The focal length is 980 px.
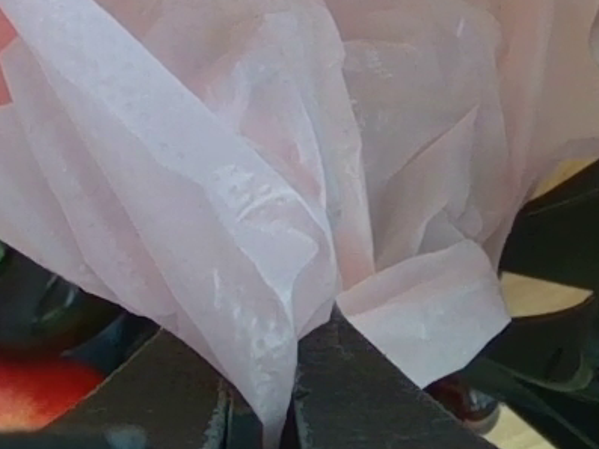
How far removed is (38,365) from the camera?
28.7 centimetres

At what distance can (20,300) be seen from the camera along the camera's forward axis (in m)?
0.273

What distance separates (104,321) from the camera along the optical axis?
0.292 metres

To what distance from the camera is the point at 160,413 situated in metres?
0.082

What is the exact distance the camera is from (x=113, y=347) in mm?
305
